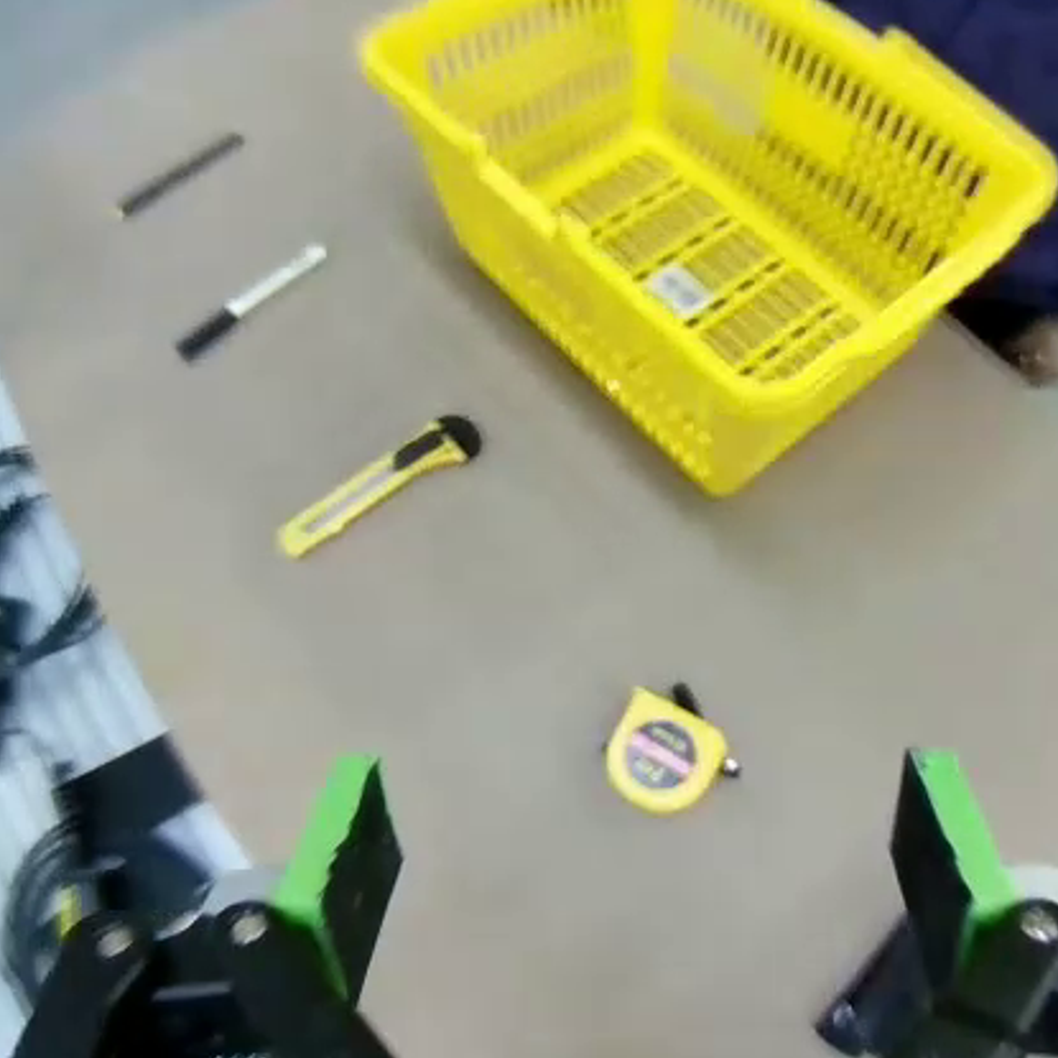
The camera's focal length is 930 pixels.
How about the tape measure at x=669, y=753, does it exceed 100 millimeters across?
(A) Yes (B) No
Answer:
(B)
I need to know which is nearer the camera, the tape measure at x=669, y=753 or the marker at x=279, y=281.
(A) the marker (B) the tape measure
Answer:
(B)
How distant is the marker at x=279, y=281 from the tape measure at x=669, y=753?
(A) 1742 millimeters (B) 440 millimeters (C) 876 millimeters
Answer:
(B)
